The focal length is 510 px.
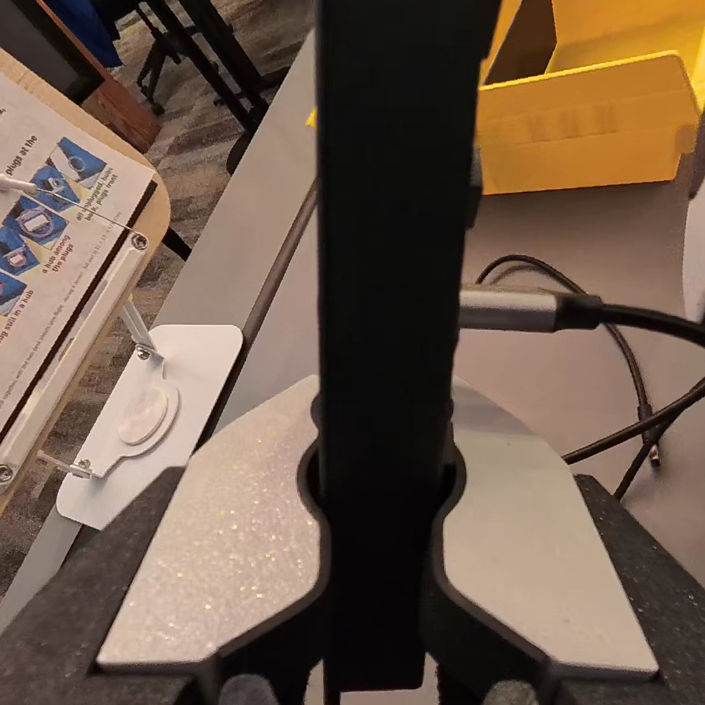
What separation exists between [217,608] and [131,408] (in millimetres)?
513

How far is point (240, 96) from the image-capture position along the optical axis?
9.291ft

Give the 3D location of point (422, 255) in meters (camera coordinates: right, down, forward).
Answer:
(0.009, -0.012, 0.067)

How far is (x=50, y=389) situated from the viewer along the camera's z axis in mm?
358

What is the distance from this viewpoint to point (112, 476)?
504 mm

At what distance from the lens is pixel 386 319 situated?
7.0cm

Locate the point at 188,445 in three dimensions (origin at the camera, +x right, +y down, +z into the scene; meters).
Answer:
(-0.149, 0.090, 0.473)

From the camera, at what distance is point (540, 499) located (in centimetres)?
8.4

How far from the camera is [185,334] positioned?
574 mm

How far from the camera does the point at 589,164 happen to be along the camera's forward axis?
383 millimetres

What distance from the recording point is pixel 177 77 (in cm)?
342.3

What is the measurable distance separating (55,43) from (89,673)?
1.03 meters

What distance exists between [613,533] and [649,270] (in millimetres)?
320

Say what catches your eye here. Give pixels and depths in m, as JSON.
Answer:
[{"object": "silver plug", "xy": [515, 309], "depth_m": 0.102}, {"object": "black hub", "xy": [396, 227], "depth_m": 0.066}]
